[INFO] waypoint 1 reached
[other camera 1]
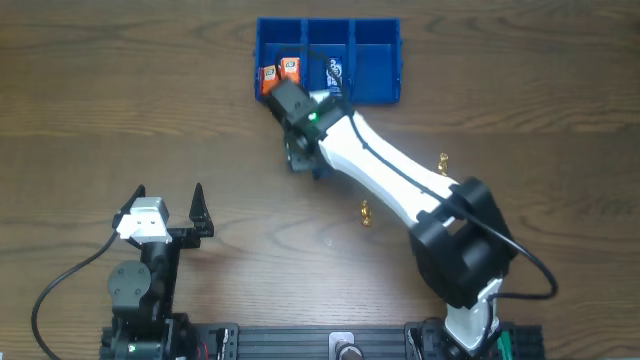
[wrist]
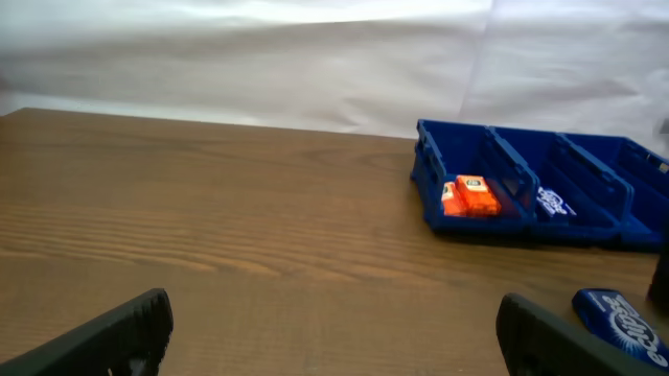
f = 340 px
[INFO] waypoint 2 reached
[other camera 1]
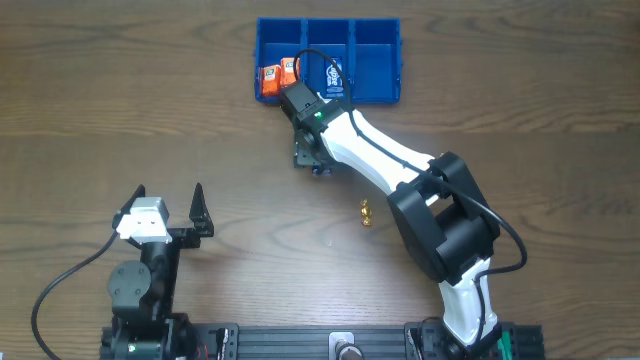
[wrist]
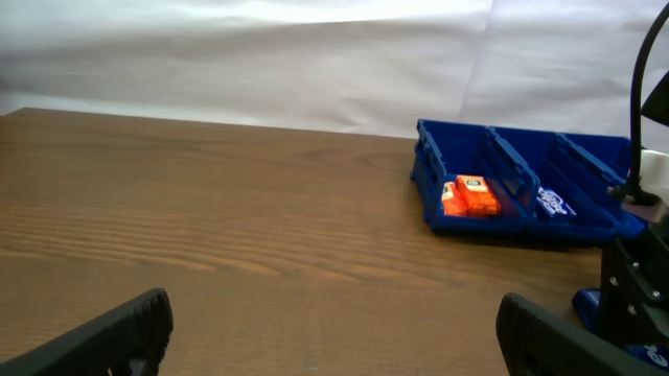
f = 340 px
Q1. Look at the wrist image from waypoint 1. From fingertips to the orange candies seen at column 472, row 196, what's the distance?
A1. 348 mm

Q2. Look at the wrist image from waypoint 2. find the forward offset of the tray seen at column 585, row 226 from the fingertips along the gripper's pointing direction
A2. 283 mm

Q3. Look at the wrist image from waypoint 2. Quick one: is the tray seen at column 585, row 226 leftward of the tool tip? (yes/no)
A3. no

